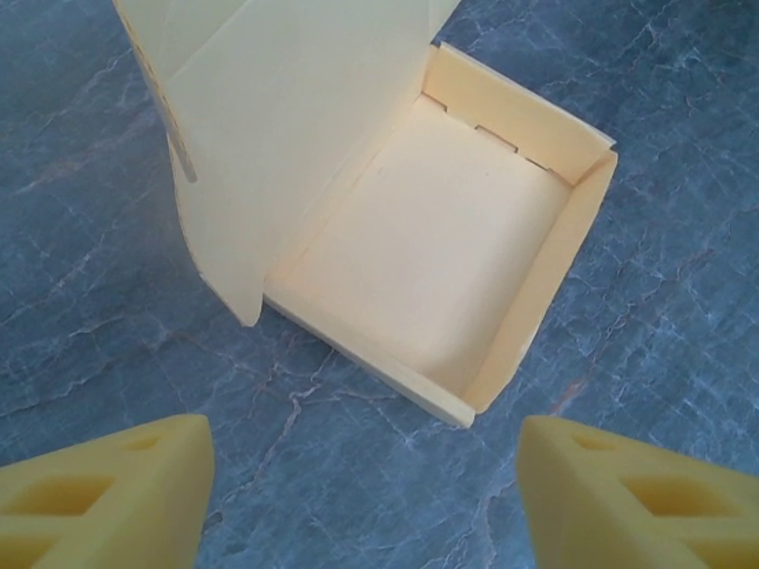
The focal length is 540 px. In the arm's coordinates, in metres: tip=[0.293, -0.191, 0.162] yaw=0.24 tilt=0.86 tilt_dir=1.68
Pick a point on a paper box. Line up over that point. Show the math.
Paper box: pixel (371, 184)
Where the gripper would land: (316, 455)
Offset right in the picture ~ 0.025 m
Offset up in the picture ~ 0.132 m
Picture right, in the arm's axes = (cos(yaw), sin(yaw)) = (cos(0.24), sin(0.24)) = (0.971, 0.238)
Picture up, in the arm's axes = (-sin(yaw), cos(yaw)) = (-0.238, 0.971)
Move = offset right * picture right + offset up * picture up = 0.025 * (0.971, 0.238) + 0.132 * (-0.238, 0.971) = (-0.007, 0.134) m
New position = tip + move = (0.293, -0.191) + (-0.007, 0.134) = (0.286, -0.057) m
Length of the move = sqrt((-0.007)**2 + 0.134**2) = 0.134 m
Lined up before the move (within 0.02 m)? 0.134 >= 0.02, so no
